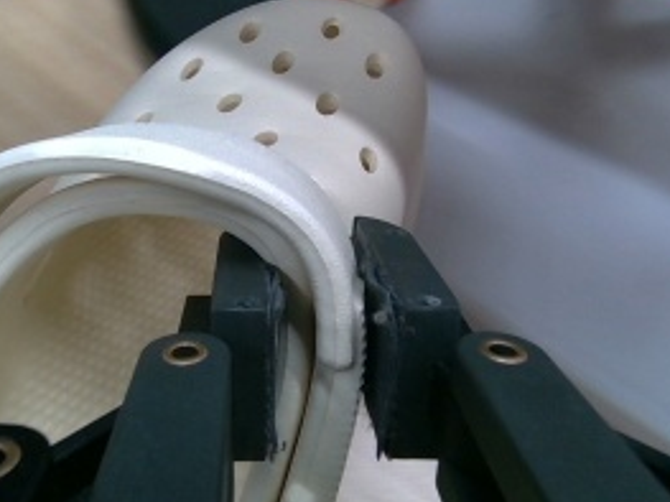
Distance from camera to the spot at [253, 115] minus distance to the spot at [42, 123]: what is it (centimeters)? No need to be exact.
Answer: -11
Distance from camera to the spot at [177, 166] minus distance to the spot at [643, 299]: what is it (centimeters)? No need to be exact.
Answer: -13
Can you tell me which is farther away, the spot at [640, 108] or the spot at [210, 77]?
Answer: spot at [640, 108]
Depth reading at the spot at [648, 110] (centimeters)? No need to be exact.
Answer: 27
